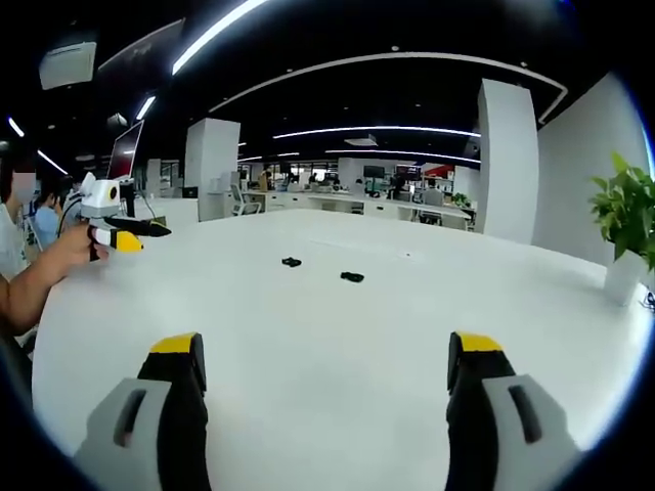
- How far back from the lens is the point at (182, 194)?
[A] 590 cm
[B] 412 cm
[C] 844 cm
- B
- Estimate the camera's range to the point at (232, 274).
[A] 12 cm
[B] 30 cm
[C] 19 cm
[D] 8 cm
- B
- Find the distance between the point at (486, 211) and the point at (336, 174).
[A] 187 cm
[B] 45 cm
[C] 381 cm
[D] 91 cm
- C
